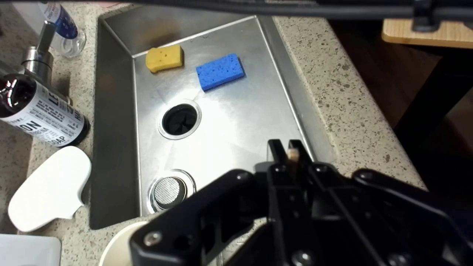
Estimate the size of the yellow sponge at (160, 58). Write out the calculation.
Physical size ≈ 10.5 cm
Opposite edges: (145, 62), (181, 53)
Size in pixels = √((181 − 145)² + (62 − 53)²) = 37 px
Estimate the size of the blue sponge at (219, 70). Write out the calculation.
Physical size ≈ 11.2 cm
Opposite edges: (198, 79), (240, 63)
Size in pixels = √((240 − 198)² + (79 − 63)²) = 45 px
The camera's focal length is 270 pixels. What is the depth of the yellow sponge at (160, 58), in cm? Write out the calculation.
Depth = focal length × physical size / size in pixels = 270 × 10.5 / 37 = 76.6 cm
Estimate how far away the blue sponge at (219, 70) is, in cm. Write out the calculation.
Depth = focal length × physical size / size in pixels = 270 × 11.2 / 45 = 67.2 cm
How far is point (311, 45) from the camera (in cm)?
48.9
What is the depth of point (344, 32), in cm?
155.3
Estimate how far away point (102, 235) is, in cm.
40.3
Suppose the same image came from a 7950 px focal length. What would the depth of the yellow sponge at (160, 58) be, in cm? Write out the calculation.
Depth = focal length × physical size / size in pixels = 7950 × 10.5 / 37 = 2256.1 cm
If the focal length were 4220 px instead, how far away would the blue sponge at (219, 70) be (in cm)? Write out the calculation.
Depth = focal length × physical size / size in pixels = 4220 × 11.2 / 45 = 1050.3 cm
